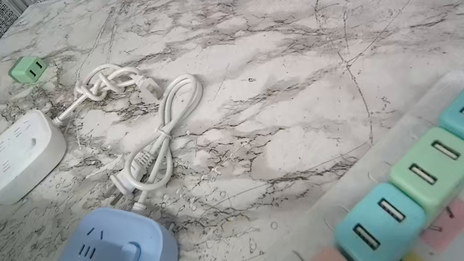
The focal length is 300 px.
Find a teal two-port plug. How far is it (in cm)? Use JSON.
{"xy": [381, 227], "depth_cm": 14.7}
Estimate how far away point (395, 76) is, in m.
0.28
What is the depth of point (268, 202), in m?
0.26
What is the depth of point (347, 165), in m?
0.25
